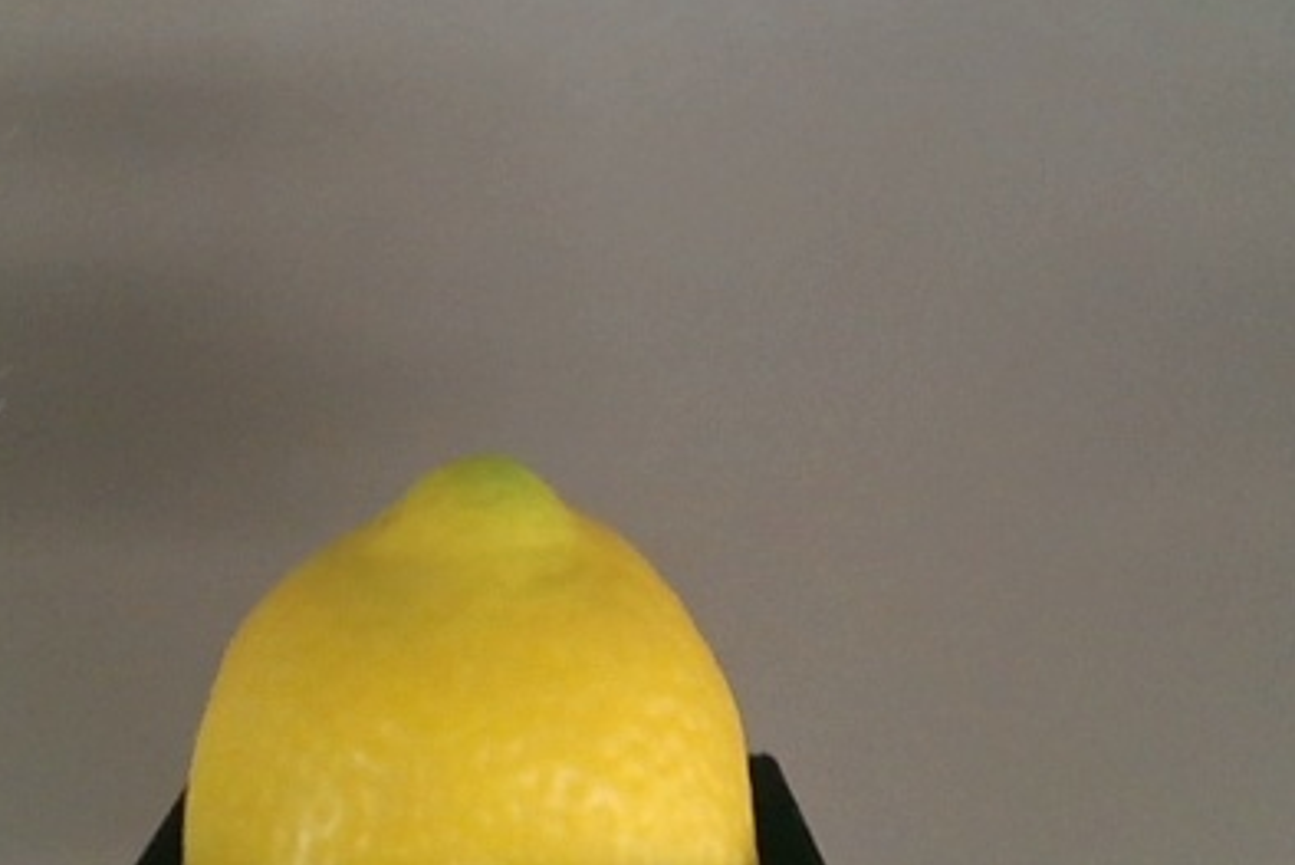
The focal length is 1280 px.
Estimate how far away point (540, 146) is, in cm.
43.5
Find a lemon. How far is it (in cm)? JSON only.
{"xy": [474, 827], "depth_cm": 11.6}
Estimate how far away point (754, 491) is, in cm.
48.4
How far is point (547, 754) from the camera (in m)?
0.120
